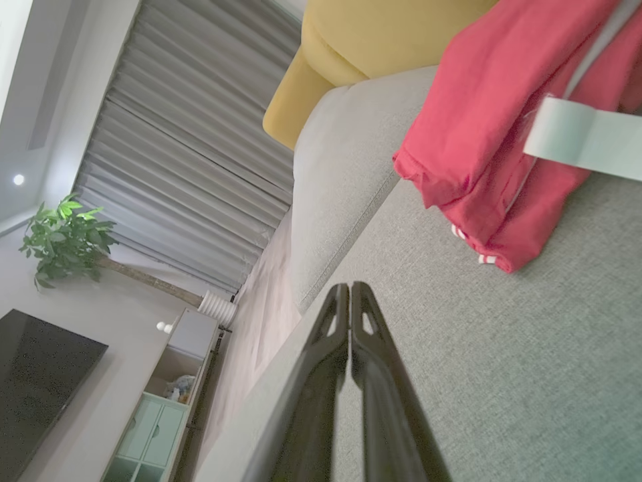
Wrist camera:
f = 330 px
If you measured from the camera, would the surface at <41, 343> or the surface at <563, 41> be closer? The surface at <563, 41>
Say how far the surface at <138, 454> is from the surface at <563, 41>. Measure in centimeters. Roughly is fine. 245 centimetres
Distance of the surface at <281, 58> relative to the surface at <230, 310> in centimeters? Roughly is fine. 257 centimetres
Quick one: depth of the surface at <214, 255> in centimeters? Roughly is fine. 406 centimetres
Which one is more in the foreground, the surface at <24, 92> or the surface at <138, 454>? The surface at <138, 454>
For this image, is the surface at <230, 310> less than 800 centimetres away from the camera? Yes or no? Yes
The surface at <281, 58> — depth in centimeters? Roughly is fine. 337 centimetres
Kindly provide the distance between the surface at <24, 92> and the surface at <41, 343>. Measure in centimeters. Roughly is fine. 203 centimetres
